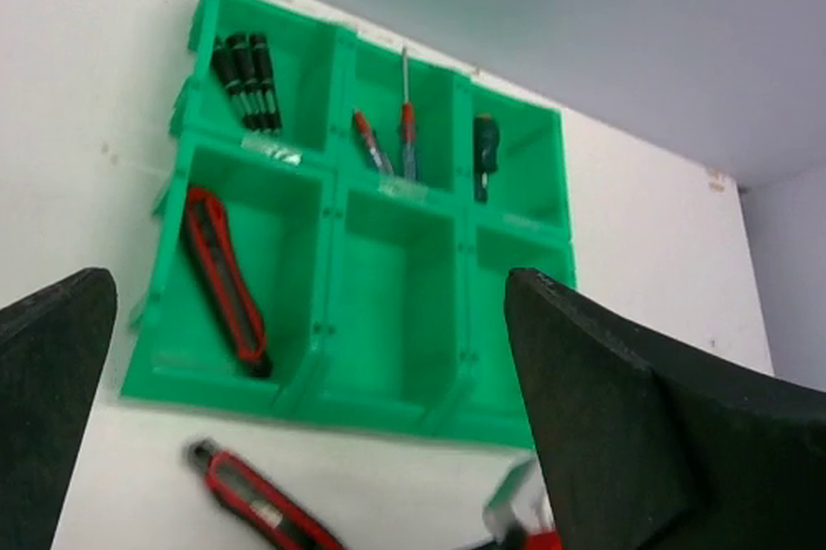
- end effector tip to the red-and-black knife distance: 348 millimetres
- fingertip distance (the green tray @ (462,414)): 397 millimetres
